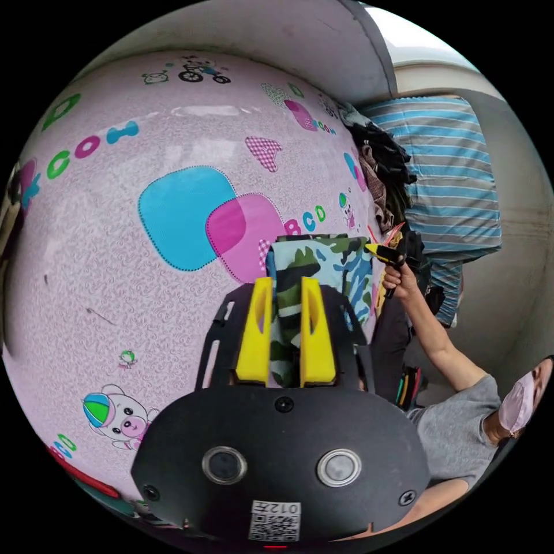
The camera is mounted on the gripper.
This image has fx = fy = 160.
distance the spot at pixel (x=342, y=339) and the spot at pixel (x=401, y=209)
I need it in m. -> They're about 1.068 metres apart.
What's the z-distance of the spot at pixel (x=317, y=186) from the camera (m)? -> Maybe 0.380 metres.
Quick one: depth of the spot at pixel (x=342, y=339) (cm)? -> I'd say 7.6 centimetres.
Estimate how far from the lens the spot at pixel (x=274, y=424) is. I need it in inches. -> Around 1.6 inches.
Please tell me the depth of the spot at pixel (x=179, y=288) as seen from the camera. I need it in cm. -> 18.1 centimetres, roughly.
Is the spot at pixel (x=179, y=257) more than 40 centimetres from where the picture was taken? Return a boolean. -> false
